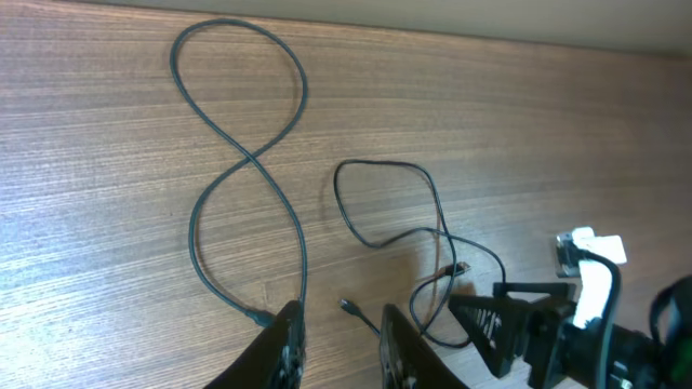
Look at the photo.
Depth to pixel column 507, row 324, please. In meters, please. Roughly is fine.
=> 0.28
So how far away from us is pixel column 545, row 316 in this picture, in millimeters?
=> 272
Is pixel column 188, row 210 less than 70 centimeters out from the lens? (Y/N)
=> Y
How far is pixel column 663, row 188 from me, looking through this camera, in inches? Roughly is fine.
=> 23
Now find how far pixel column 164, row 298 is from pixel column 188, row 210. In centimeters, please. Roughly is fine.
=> 8
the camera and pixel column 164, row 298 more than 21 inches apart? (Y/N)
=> N
